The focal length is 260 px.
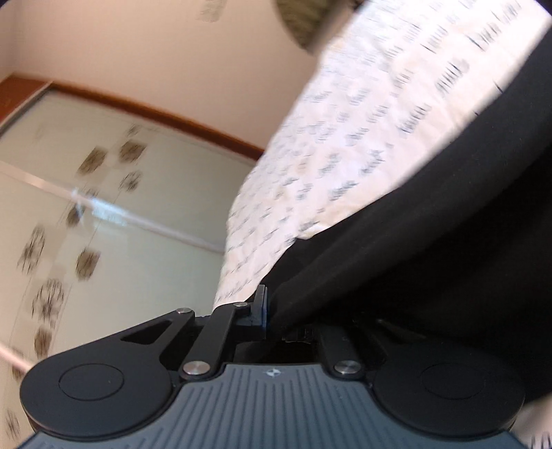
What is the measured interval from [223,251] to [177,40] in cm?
119.0

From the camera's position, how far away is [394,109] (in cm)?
23.6

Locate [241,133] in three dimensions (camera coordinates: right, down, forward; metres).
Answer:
(-0.214, -0.644, 1.572)

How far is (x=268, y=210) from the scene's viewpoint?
1.720 feet

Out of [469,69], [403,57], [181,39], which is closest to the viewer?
[469,69]

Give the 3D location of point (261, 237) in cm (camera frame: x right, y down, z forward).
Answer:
(-2.7, 0.7, 51.1)

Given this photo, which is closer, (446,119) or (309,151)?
(446,119)

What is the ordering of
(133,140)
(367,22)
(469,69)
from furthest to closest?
1. (133,140)
2. (367,22)
3. (469,69)

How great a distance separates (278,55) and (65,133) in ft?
4.27

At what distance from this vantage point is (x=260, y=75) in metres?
1.24

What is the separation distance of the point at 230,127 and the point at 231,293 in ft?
4.20

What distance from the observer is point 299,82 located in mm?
1262

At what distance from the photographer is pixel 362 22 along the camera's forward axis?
1.237 ft

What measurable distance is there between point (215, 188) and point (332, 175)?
1.12 m

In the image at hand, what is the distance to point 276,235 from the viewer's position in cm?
44.0

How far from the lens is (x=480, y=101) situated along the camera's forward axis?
132 mm

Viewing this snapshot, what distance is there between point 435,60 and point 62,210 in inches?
50.29

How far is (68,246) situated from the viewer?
2.613 feet

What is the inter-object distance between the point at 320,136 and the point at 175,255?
828 millimetres

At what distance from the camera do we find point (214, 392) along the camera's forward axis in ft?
0.16

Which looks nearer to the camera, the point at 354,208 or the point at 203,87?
the point at 354,208

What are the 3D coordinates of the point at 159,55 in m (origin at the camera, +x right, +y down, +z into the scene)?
(-0.668, -1.033, 1.128)
